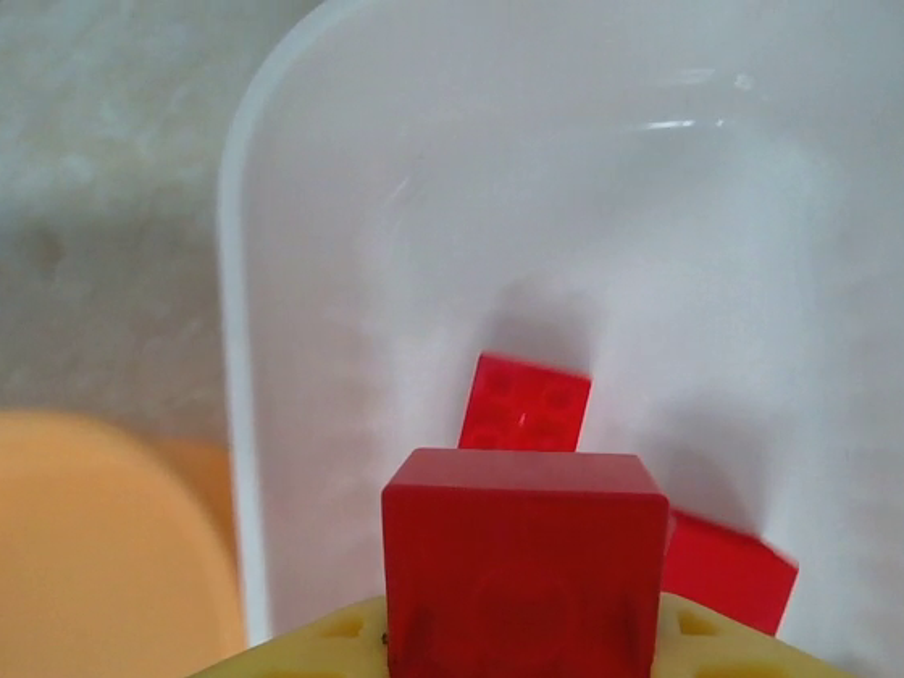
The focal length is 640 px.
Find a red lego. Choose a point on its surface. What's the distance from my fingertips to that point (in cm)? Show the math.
Where the fingertips would meet: pixel (519, 634), depth ≈ 9.3 cm
Red lego: pixel (523, 556), depth ≈ 6.5 cm
Ahead = object depth − fingertip depth = 6.5 − 9.3 = -2.8 cm
Right of the fingertips ≈ 0.0 cm
Down from the fingertips ≈ -1.9 cm
Distance = √(ahead² + right² + down²) = √((-2.8)² + 0.0² + (-1.9)²) = 3.4 cm
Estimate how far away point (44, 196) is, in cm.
21.0
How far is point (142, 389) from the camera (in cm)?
20.5
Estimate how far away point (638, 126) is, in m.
0.184
